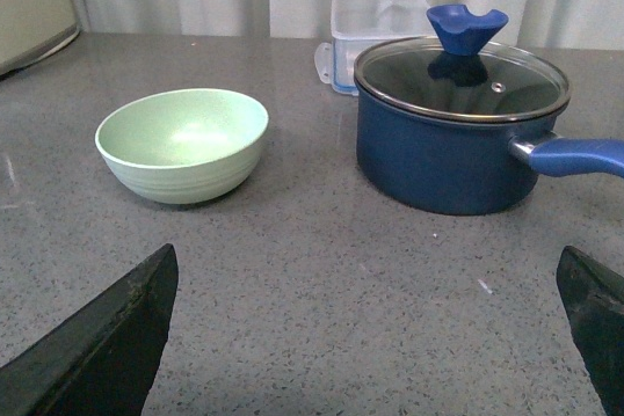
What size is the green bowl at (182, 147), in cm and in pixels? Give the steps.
Physical size ≈ 12.2 cm
Opposite edges: (96, 146), (262, 146)
Apparent size = 262 - 96 = 166 px
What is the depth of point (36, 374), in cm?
6.3
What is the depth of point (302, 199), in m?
0.373
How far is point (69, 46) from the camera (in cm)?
71.3
